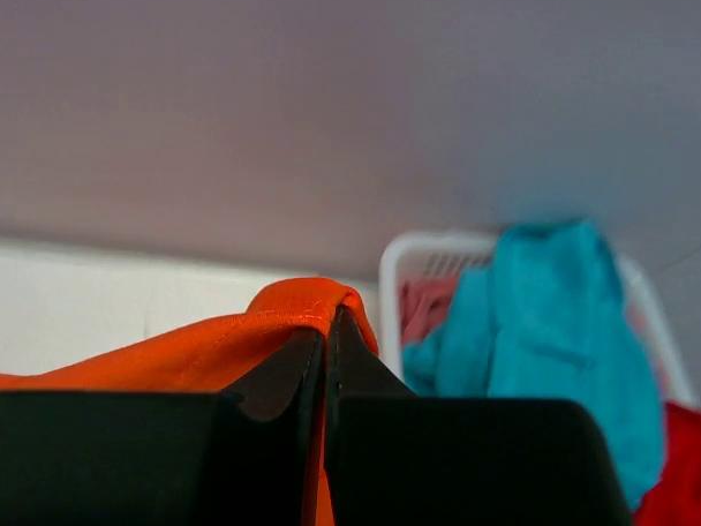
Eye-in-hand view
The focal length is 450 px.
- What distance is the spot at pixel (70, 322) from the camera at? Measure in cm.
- Looks like 40.0 centimetres.
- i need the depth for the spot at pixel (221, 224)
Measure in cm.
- About 40.0 centimetres.
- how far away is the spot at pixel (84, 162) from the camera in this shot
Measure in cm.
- Roughly 32.9 centimetres from the viewpoint.
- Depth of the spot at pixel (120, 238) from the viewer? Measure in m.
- It's 0.420 metres away.
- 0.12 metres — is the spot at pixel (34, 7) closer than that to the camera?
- nope
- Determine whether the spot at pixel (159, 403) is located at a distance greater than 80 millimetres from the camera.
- nope
